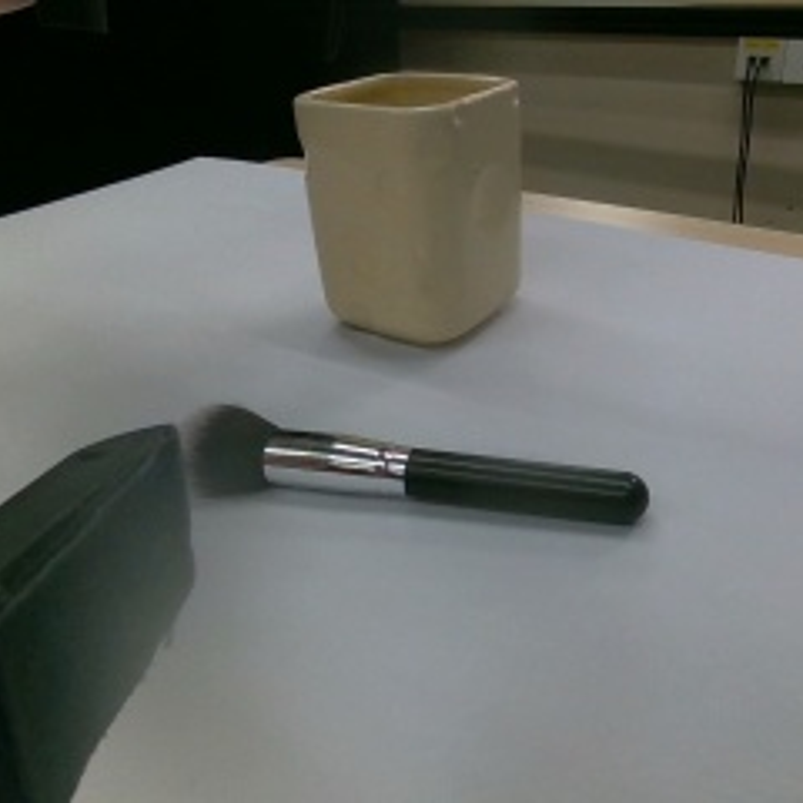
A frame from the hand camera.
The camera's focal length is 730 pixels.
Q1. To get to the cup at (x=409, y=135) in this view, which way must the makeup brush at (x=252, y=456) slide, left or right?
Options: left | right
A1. right

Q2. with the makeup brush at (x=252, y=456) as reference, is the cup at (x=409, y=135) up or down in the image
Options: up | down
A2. up

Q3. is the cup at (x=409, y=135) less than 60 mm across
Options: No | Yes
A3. No

